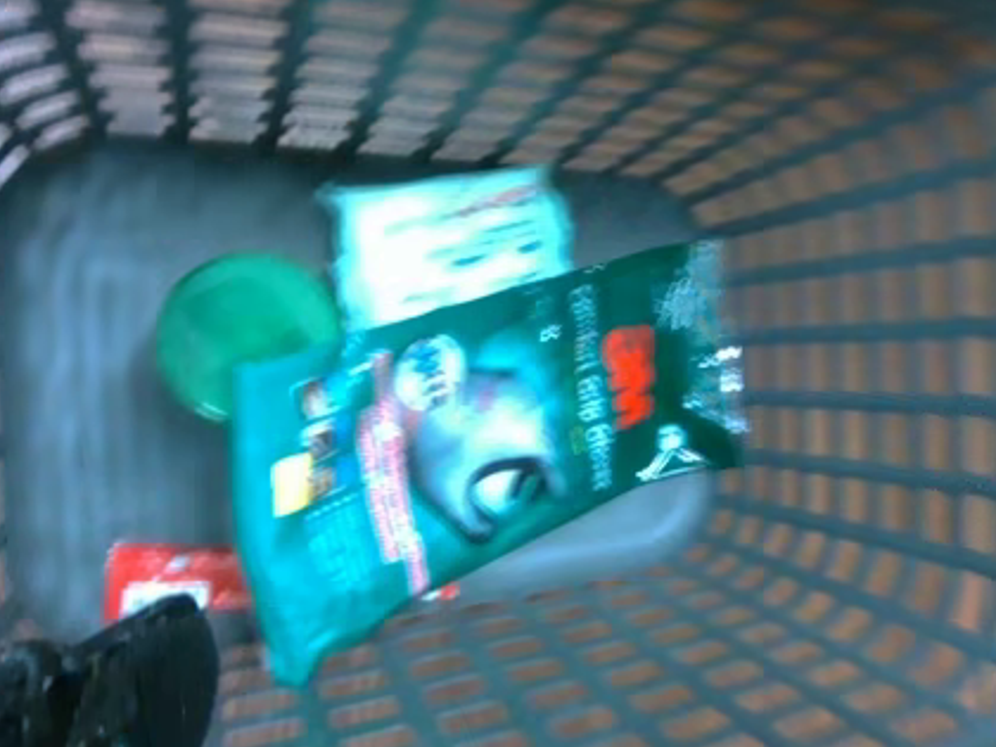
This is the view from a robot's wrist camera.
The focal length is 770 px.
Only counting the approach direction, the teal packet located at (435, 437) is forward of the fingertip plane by 9 inches.
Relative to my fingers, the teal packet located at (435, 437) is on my left.
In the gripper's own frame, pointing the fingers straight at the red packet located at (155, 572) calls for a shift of 8 inches to the left and 6 inches down.
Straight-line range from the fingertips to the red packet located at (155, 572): 13 inches.
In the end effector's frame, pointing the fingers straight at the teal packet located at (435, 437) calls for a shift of 3 inches to the left and 4 inches down.
